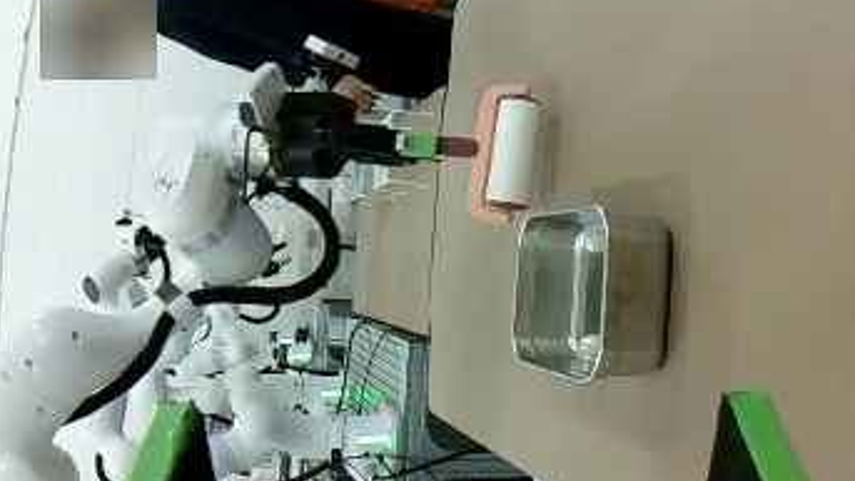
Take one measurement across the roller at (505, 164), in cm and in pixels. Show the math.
True size ≈ 14.1 cm
Opposite edges: (497, 223), (517, 84)
Apparent size = √((517 - 497)² + (223 - 84)²) = 140 px
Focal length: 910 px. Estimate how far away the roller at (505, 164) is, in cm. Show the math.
Depth = focal length × true size / apparent size = 910 × 14.1 / 140 = 91.7 cm
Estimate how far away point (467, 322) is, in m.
1.097
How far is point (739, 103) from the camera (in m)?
0.569
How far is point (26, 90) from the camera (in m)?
4.643
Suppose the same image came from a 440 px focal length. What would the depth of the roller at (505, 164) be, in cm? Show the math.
Depth = focal length × true size / apparent size = 440 × 14.1 / 140 = 44.3 cm
